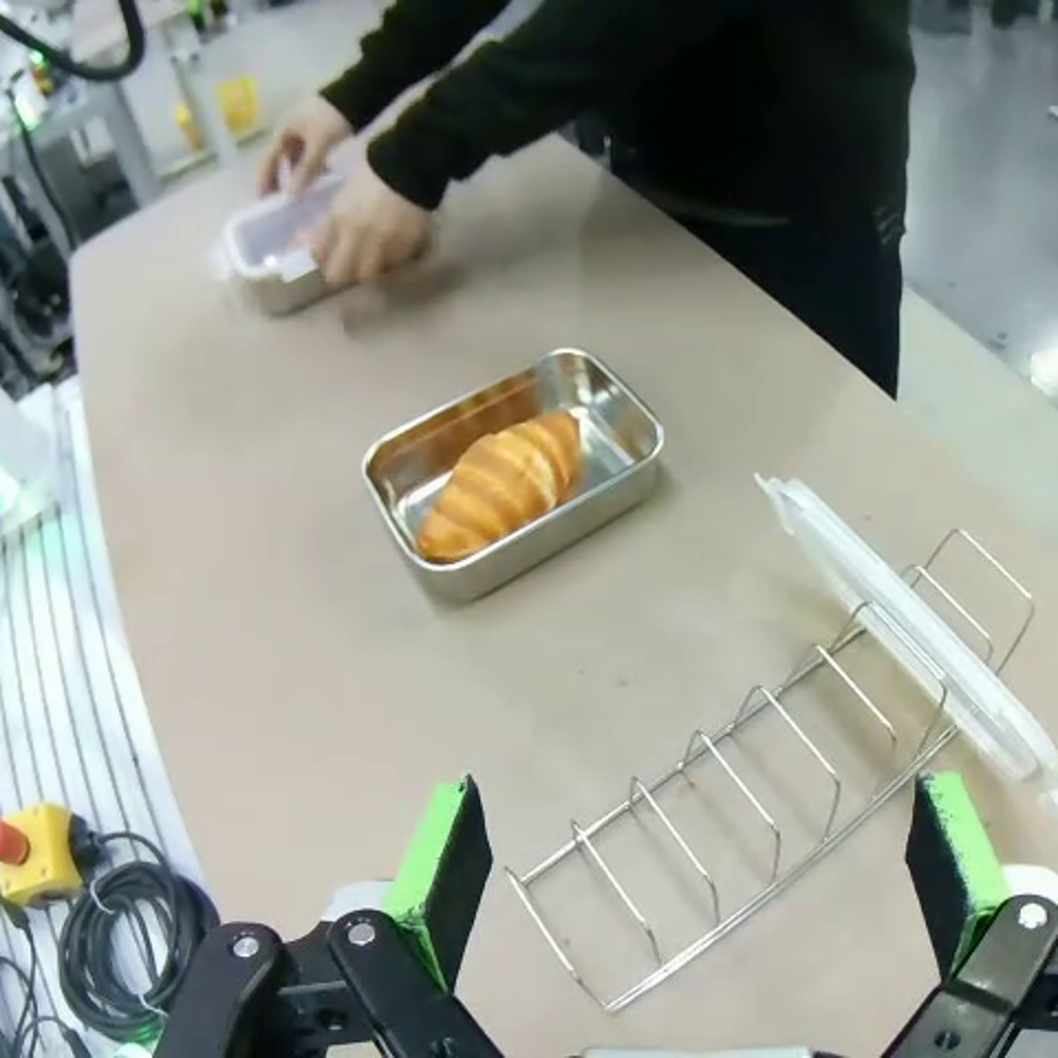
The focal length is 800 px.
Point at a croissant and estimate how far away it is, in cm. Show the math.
Pixel: (519, 472)
Opposite edges: (419, 528), (579, 439)
Size in the image = √((579 - 419)² + (528 - 439)²) = 183 px
Real size ≈ 12.6 cm
Distance = focal length × real size / size in the image = 800 × 12.6 / 183 = 55.1 cm
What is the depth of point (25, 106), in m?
1.40
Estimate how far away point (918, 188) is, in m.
2.33
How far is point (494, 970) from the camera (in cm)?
38.5
